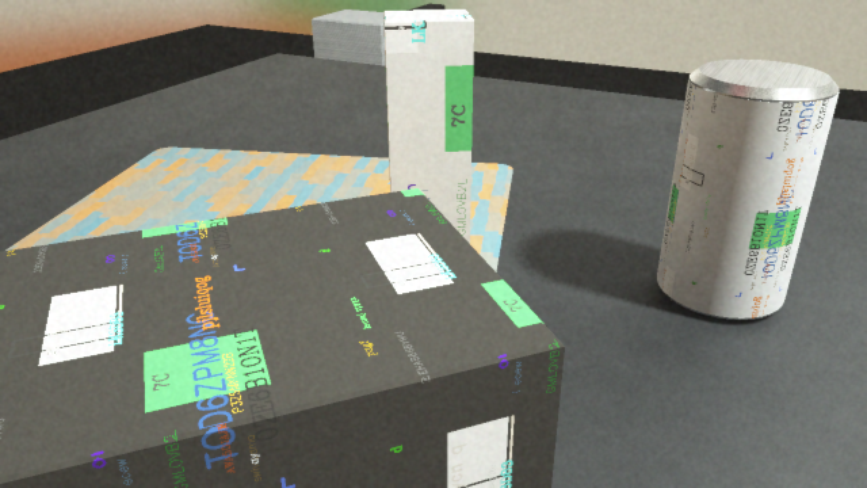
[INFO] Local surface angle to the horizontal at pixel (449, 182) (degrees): 90 deg
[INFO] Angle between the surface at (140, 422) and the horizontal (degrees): 0 deg
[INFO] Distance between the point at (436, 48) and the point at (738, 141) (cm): 14.8 centimeters
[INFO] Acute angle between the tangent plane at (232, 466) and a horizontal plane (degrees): 90 deg
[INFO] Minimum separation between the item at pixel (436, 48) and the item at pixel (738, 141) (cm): 10.5 centimeters
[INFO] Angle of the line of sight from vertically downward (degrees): 63 deg
